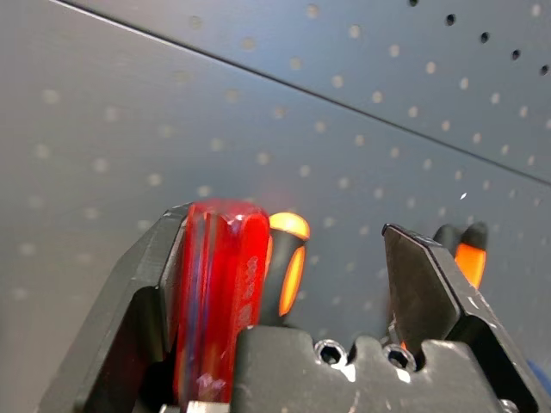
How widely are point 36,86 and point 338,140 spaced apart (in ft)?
0.465

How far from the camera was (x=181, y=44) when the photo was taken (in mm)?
153

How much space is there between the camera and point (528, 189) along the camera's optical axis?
0.218 meters

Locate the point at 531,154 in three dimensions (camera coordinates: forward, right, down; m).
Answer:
(0.211, 0.163, -0.035)

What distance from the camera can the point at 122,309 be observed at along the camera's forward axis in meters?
0.072

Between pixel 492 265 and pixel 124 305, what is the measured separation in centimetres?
24.1

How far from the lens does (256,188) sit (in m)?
0.180

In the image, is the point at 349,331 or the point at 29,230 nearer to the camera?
the point at 29,230

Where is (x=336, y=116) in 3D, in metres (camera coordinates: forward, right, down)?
(0.178, 0.034, -0.049)

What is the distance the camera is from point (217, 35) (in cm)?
15.5

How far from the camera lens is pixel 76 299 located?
17.7 centimetres

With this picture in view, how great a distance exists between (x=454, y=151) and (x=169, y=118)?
16.1 cm

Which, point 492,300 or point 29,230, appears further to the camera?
point 492,300

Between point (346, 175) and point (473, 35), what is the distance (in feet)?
0.332

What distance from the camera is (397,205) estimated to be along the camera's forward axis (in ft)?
0.660

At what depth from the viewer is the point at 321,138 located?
0.589 ft

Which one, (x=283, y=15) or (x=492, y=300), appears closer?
(x=283, y=15)

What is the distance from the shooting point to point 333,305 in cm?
21.3

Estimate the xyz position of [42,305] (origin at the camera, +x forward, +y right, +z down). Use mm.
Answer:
(174, -117, 49)

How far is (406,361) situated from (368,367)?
11mm

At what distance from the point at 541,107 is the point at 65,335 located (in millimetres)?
301
